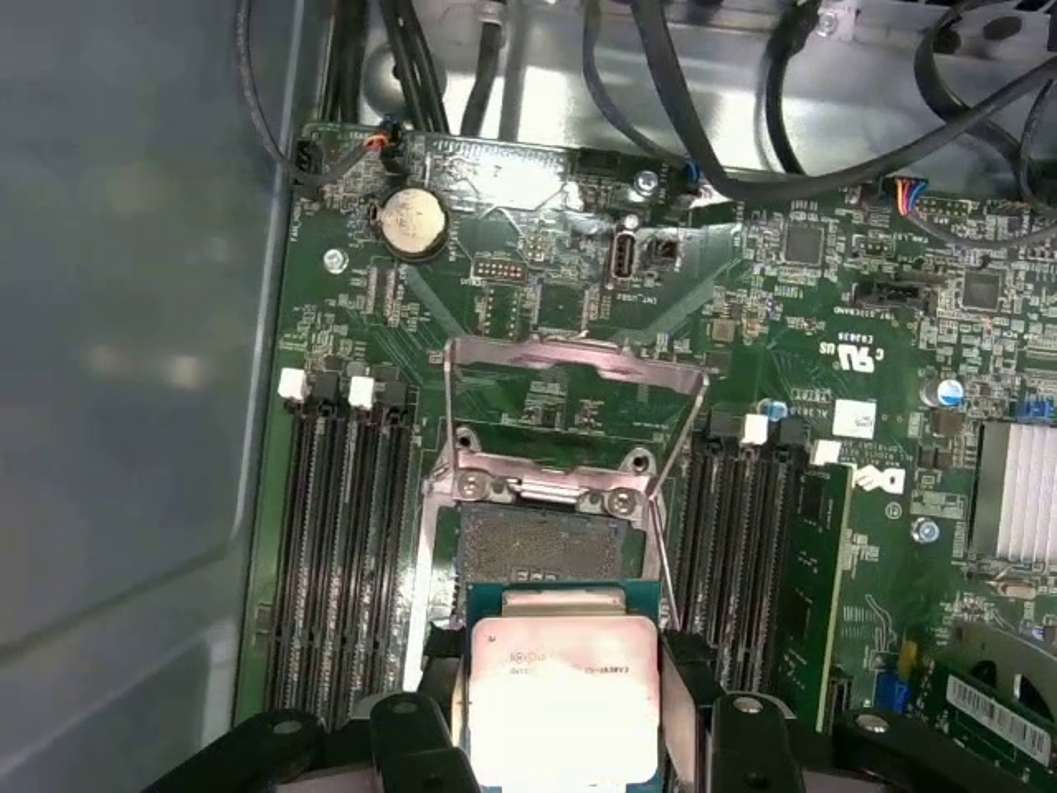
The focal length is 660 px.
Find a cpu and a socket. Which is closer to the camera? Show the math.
Cpu: at (560, 702), depth ≈ 14.7 cm
Socket: at (545, 536), depth ≈ 20.2 cm
Depths: 14.7 < 20.2
Closer to the camera: cpu
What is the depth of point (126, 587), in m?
0.145
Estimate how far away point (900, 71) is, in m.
0.220
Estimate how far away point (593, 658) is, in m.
0.148
